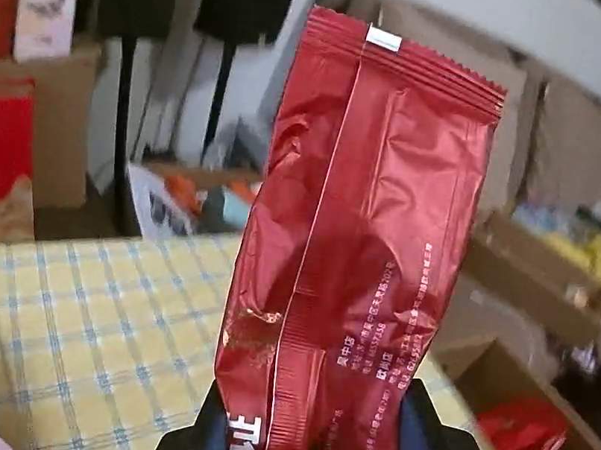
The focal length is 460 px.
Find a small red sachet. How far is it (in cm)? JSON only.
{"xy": [350, 260], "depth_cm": 11.2}
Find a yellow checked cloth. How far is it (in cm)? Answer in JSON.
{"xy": [80, 351], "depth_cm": 30.4}
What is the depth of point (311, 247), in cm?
11.1
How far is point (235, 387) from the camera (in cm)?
10.8
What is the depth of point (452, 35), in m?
1.034
